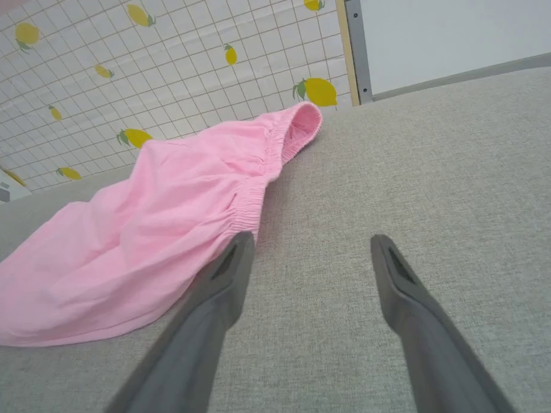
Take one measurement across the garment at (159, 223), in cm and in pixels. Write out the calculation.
Actual span ≈ 33.5 cm
Opposite edges: (4, 344), (313, 104)
Apparent span = sqrt((313 - 4)^2 + (344 - 104)^2) = 391 px
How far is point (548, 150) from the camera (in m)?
0.221
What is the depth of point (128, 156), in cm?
98.1
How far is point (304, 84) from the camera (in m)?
0.809
